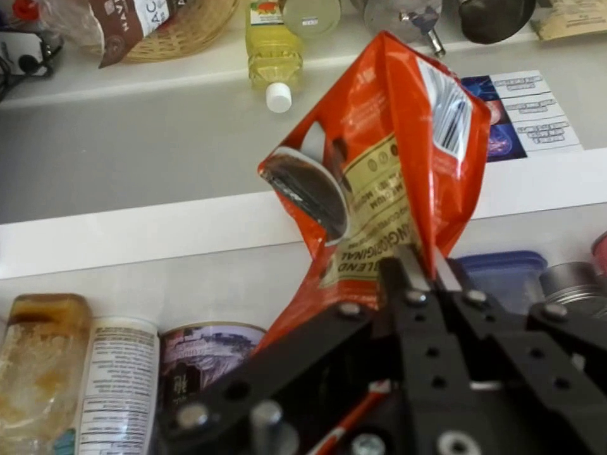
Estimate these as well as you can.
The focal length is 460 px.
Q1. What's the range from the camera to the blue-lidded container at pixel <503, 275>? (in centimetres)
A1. 29.7

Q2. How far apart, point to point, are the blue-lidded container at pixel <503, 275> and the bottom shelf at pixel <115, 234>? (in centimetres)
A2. 24.4

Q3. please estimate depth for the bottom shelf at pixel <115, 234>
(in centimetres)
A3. 28.3

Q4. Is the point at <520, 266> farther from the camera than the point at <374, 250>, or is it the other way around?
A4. point at <520, 266>

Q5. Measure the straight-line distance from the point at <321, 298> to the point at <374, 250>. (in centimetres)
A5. 2.8

